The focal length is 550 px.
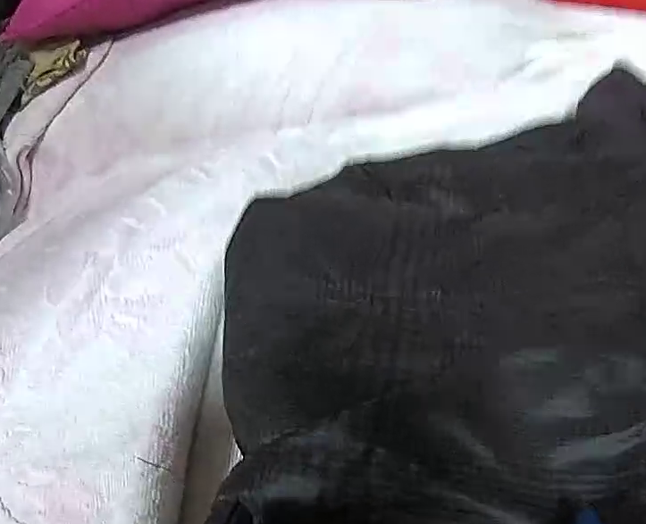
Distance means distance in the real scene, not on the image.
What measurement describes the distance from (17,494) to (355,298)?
6.97 inches

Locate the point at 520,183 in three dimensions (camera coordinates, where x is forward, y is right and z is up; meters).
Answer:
(0.239, 0.088, 0.038)

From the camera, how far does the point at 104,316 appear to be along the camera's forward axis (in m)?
0.279

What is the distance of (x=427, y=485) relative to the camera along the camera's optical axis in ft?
0.368

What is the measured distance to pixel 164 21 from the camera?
47.1cm

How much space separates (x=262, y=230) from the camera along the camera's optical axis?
22.2cm

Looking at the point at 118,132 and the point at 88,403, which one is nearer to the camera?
the point at 88,403

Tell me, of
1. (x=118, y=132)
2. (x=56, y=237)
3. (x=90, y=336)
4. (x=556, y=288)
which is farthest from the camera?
(x=118, y=132)

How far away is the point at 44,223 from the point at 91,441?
28.9 cm

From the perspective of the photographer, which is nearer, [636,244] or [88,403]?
[636,244]

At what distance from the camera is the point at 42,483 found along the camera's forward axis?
20.5 cm

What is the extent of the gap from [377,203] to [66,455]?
0.175m

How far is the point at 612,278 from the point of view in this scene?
16.8cm

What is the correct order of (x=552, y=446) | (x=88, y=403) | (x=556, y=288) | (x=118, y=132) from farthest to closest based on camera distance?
1. (x=118, y=132)
2. (x=88, y=403)
3. (x=556, y=288)
4. (x=552, y=446)

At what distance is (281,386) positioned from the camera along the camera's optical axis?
0.154 metres

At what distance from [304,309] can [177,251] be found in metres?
0.148

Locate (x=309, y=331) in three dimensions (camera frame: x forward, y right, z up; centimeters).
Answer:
(16.9, -0.4, -2.1)

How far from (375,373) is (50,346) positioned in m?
0.212

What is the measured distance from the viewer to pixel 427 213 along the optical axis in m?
0.224

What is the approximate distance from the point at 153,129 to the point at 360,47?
187 millimetres

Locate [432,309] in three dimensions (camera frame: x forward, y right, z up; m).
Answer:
(0.167, 0.034, -0.014)

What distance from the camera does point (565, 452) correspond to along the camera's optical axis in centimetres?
11.6
